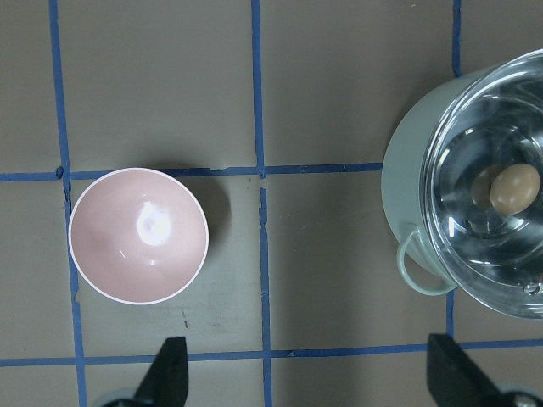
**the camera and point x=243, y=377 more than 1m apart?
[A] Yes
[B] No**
B

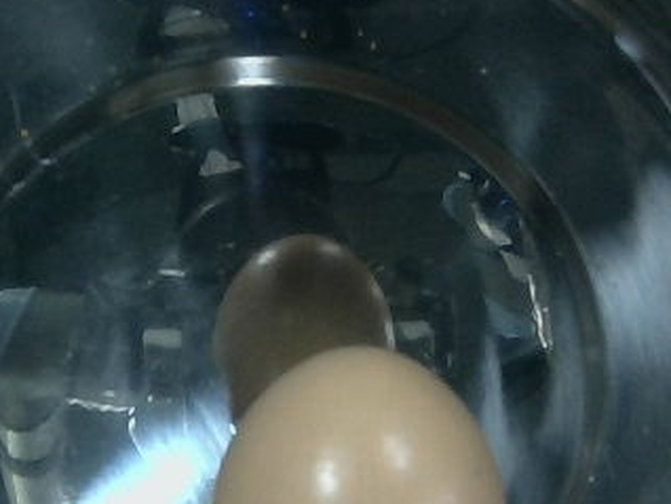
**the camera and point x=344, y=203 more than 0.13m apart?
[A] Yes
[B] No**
A

